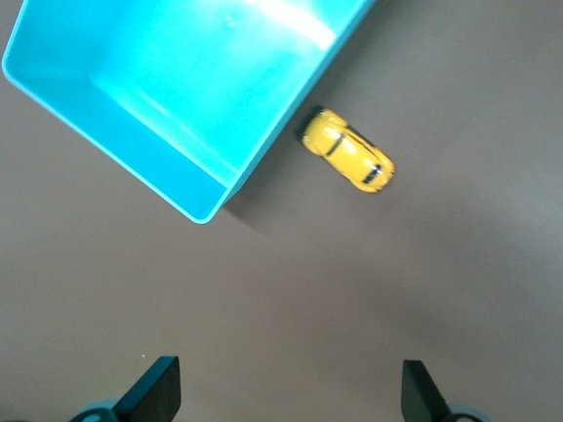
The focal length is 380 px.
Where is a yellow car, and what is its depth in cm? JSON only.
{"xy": [328, 136], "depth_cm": 40.3}
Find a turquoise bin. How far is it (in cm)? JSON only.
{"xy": [182, 88], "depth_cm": 43.7}
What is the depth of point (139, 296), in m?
0.53
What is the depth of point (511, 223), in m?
0.43
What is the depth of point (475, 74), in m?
0.39
